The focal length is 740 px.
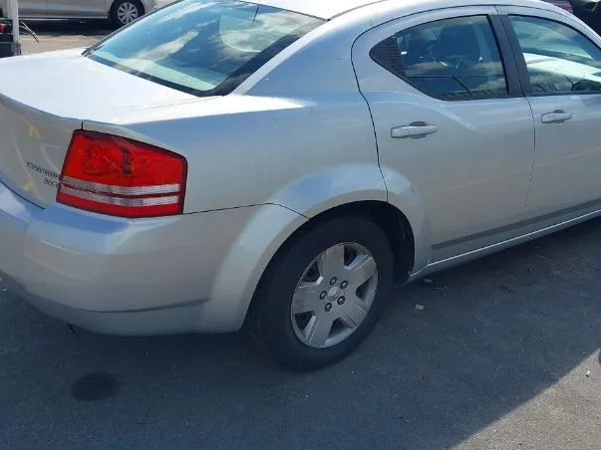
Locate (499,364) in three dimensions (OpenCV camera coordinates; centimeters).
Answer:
(96, 68, 355)

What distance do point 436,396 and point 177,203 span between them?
4.76 ft

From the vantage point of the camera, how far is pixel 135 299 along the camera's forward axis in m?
2.84

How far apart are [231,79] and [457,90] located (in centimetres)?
119

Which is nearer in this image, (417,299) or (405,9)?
(405,9)

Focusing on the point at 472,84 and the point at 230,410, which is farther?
the point at 472,84

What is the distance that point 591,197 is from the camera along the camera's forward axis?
451cm

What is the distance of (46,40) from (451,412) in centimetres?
1117

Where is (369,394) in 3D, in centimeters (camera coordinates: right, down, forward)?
(31, 75, 330)

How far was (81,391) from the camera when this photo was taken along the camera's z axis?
325cm

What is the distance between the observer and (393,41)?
3465mm

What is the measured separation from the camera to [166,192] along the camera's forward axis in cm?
276

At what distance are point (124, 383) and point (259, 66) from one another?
1.52 meters

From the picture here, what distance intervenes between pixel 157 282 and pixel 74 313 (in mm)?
352

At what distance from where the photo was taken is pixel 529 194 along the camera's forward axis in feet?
13.3

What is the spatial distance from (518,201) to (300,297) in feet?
4.79

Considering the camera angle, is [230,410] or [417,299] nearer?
[230,410]

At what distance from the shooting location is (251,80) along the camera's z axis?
10.3 feet

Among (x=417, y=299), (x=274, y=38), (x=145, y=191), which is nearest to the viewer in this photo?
(x=145, y=191)

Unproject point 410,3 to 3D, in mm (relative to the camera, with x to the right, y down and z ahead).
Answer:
(541, -1094, 3605)

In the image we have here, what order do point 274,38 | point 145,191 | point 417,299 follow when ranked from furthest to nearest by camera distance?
point 417,299, point 274,38, point 145,191

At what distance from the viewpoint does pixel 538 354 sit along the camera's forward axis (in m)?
3.64

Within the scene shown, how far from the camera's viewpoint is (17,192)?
312 cm
